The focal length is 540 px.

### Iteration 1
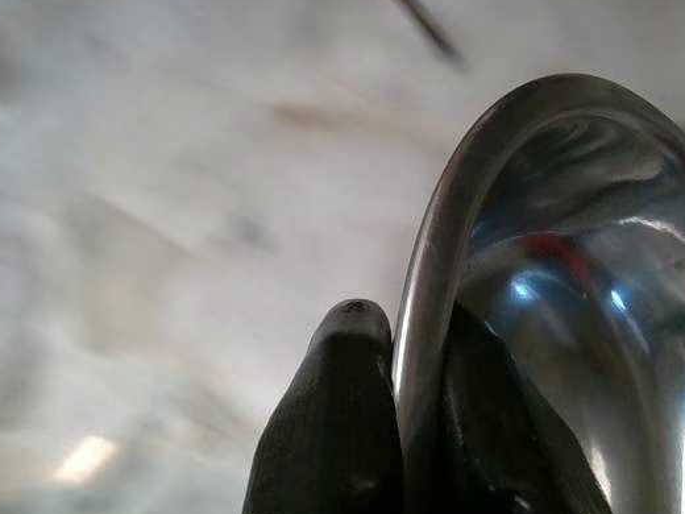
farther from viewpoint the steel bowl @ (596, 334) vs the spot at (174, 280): The spot at (174, 280).

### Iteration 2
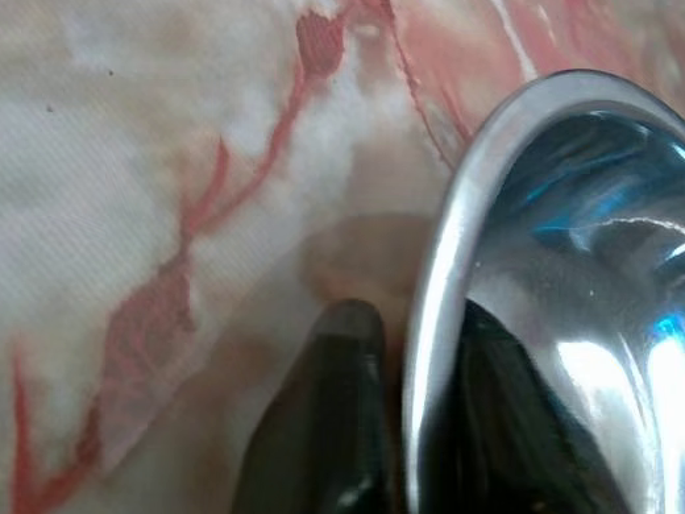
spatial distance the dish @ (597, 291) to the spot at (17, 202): 151 millimeters.
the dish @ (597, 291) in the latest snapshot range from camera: 161 millimeters.
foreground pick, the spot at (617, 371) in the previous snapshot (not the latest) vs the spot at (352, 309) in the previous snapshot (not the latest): The spot at (352, 309) in the previous snapshot (not the latest).
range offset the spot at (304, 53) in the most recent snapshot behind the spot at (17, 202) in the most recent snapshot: 50 millimeters.
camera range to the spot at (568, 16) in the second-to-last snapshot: 862 millimeters.
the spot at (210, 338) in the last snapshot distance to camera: 108 millimeters.
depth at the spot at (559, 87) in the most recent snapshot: 108 millimeters.
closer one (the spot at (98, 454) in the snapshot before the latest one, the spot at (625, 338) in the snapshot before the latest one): The spot at (625, 338) in the snapshot before the latest one.
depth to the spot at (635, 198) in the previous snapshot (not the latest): 155 millimeters.
